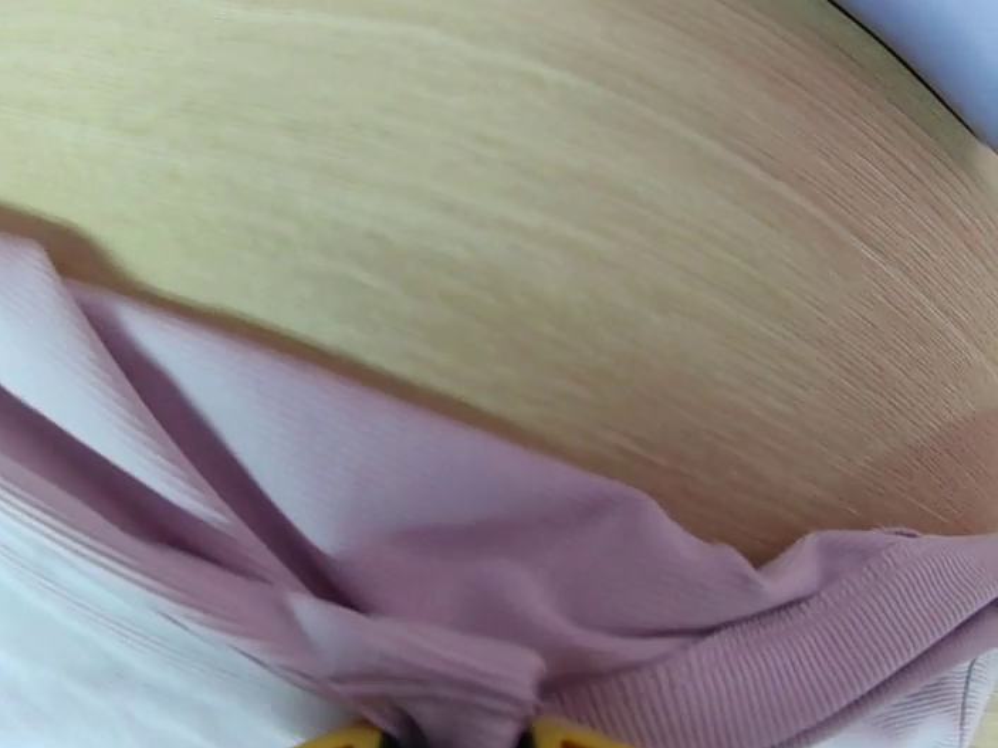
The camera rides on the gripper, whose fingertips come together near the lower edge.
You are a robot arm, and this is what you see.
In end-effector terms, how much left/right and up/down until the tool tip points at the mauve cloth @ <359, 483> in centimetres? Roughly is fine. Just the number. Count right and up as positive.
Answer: [-2, 3]
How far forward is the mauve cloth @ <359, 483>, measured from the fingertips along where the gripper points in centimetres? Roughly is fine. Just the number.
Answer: 3
